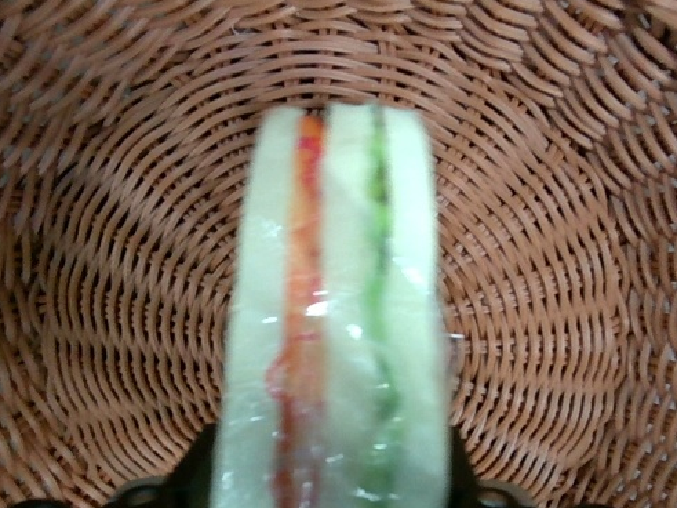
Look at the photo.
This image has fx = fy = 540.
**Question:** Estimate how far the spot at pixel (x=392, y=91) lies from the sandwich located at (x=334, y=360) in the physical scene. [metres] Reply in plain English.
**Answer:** The vector from the sandwich located at (x=334, y=360) to the spot at pixel (x=392, y=91) has a length of 0.097 metres.

